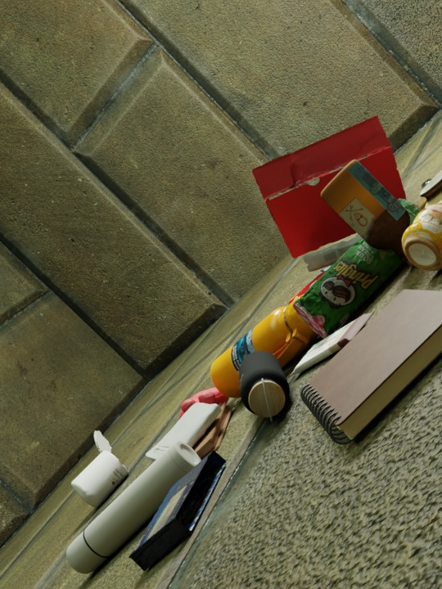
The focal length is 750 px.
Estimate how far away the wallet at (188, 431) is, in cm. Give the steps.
Opposite edges: (209, 403), (155, 459)
Physical span parallel to the image plane ≈ 11.6 cm
Span in pixels = √((209 − 155)² + (459 − 403)²) = 78 px
Depth = focal length × physical span / span in pixels = 750 × 11.6 / 78 = 111.5 cm
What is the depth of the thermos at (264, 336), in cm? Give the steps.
Opposite edges: (217, 388), (302, 319)
Physical span parallel to the image plane ≈ 17.0 cm
Span in pixels = √((302 − 217)² + (388 − 319)²) = 109 px
Depth = focal length × physical span / span in pixels = 750 × 17.0 / 109 = 117.0 cm
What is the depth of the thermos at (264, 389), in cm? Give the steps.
Opposite edges: (263, 351), (263, 418)
Physical span parallel to the image plane ≈ 8.6 cm
Span in pixels = 418 − 351 = 67 px
Depth = focal length × physical span / span in pixels = 750 × 8.6 / 67 = 96.3 cm
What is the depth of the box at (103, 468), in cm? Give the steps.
Opposite edges: (111, 447), (73, 489)
Physical span parallel to the image plane ≈ 12.0 cm
Span in pixels = √((111 − 73)² + (489 − 447)²) = 57 px
Depth = focal length × physical span / span in pixels = 750 × 12.0 / 57 = 157.9 cm
